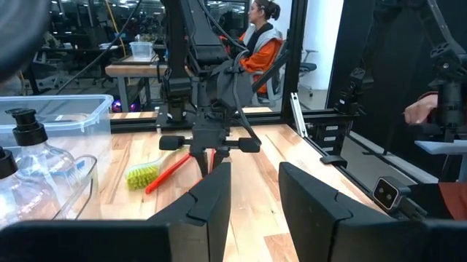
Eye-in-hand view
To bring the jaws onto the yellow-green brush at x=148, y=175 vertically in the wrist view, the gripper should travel 0.18 metres down.
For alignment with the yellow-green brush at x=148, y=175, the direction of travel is left.
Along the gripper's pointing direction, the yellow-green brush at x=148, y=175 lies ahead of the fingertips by 0.31 metres.
